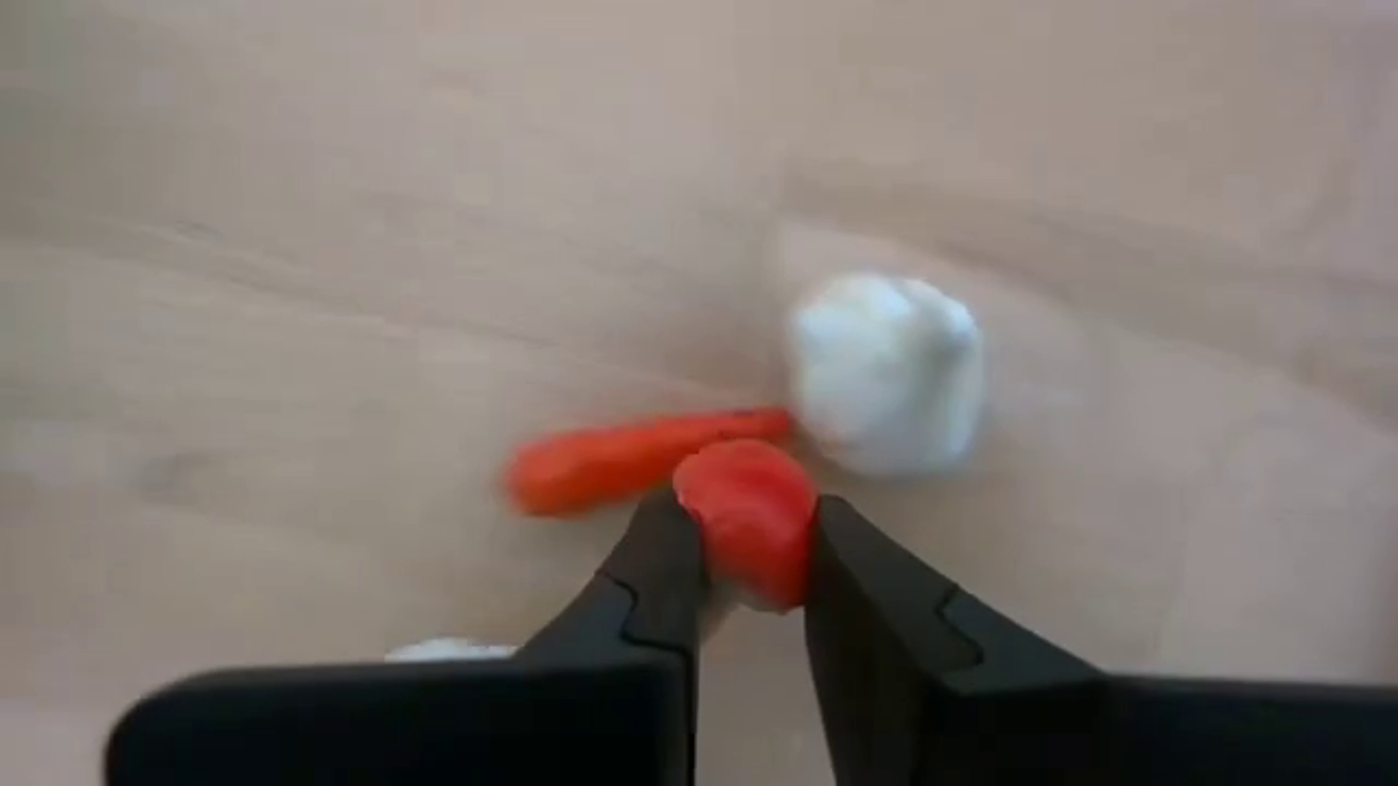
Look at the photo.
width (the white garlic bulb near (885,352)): 3cm
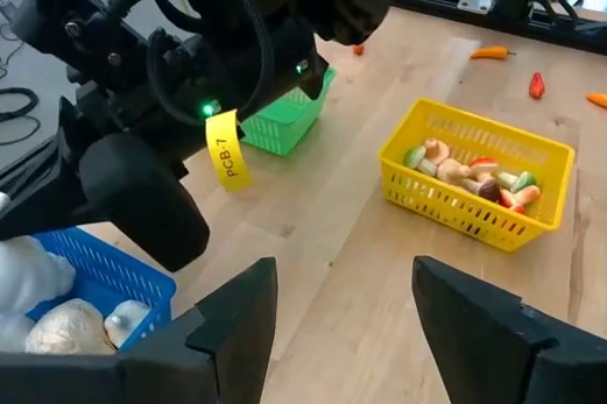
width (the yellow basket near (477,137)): 15cm
